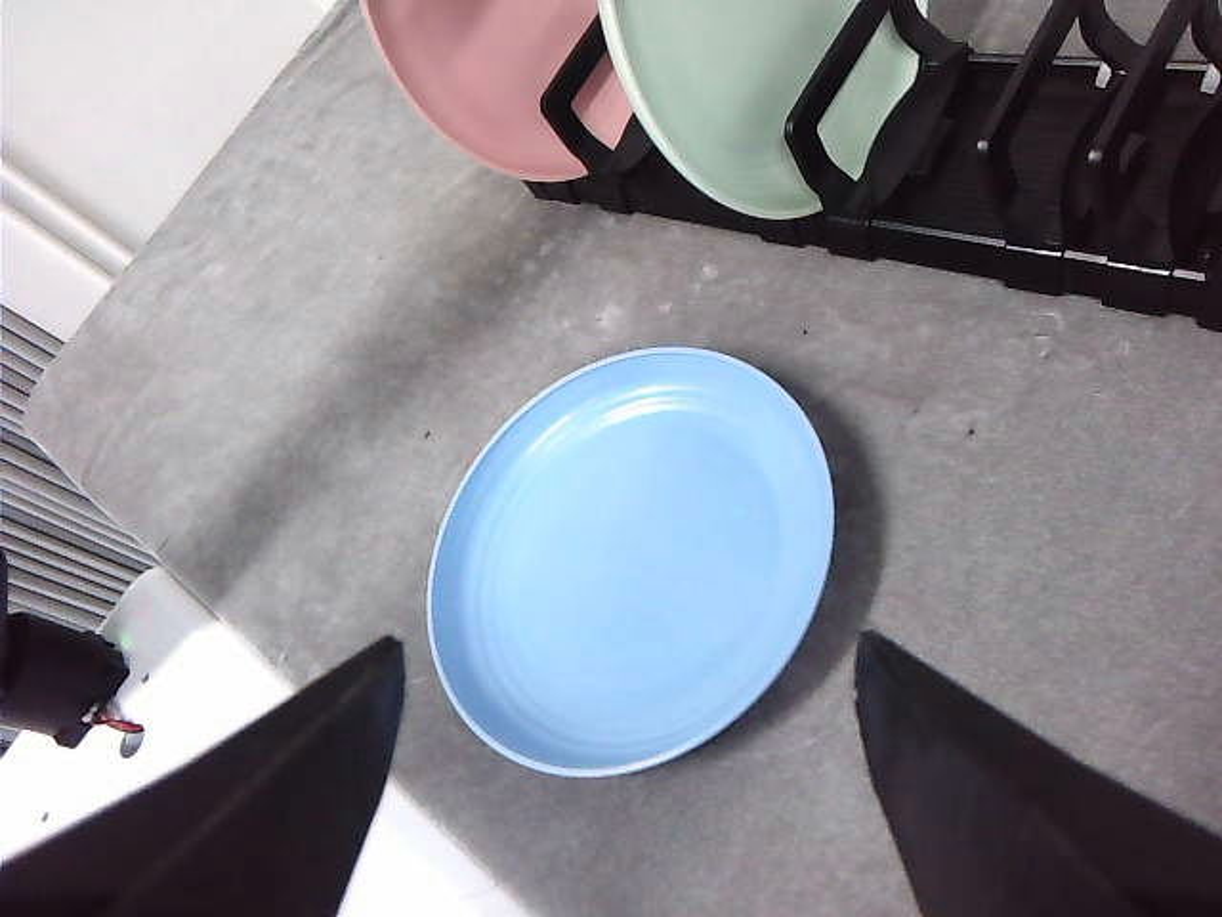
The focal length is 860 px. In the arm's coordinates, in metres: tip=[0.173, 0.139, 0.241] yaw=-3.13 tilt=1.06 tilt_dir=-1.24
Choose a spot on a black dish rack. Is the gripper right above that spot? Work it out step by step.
Black dish rack: pixel (1045, 172)
Going straight down, the gripper lands at: (956, 888)
Error right in the image ≈ 0.099 m
Error up in the image ≈ 0.268 m
Image right, in the arm's axes = (cos(yaw), sin(yaw)) = (cos(-3.13), sin(-3.13)) = (-1.000, -0.012)
Image up, in the arm's axes = (-sin(yaw), cos(yaw)) = (0.012, -1.000)
Move = error right * image right + error up * image up = 0.099 * (-1.000, -0.012) + 0.268 * (0.012, -1.000) = (-0.096, -0.269) m
Target = tip + move = (0.173, 0.139) + (-0.096, -0.269) = (0.077, -0.130) m
Distance to move = sqrt((-0.096)^2 + (-0.269)^2) = 0.286 m
Lined up (within 0.02 m)? 0.286 >= 0.02, so no
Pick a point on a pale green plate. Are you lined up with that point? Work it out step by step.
Pale green plate: pixel (715, 71)
Going straight down, the gripper lands at: (956, 888)
Error right in the image ≈ -0.016 m
Error up in the image ≈ 0.314 m
Image right, in the arm's axes = (cos(yaw), sin(yaw)) = (cos(-3.13), sin(-3.13)) = (-1.000, -0.012)
Image up, in the arm's axes = (-sin(yaw), cos(yaw)) = (0.012, -1.000)
Move = error right * image right + error up * image up = -0.016 * (-1.000, -0.012) + 0.314 * (0.012, -1.000) = (0.020, -0.314) m
Target = tip + move = (0.173, 0.139) + (0.020, -0.314) = (0.193, -0.175) m
Distance to move = sqrt(0.020^2 + (-0.314)^2) = 0.315 m
Lined up (within 0.02 m)? 0.315 >= 0.02, so no
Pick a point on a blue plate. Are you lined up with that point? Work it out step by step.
Blue plate: pixel (634, 553)
Going straight down, the gripper lands at: (956, 888)
Error right in the image ≈ -0.108 m
Error up in the image ≈ 0.141 m
Image right, in the arm's axes = (cos(yaw), sin(yaw)) = (cos(-3.13), sin(-3.13)) = (-1.000, -0.012)
Image up, in the arm's axes = (-sin(yaw), cos(yaw)) = (0.012, -1.000)
Move = error right * image right + error up * image up = -0.108 * (-1.000, -0.012) + 0.141 * (0.012, -1.000) = (0.110, -0.140) m
Target = tip + move = (0.173, 0.139) + (0.110, -0.140) = (0.283, -0.001) m
Distance to move = sqrt(0.110^2 + (-0.140)^2) = 0.178 m
Lined up (within 0.02 m)? 0.178 >= 0.02, so no
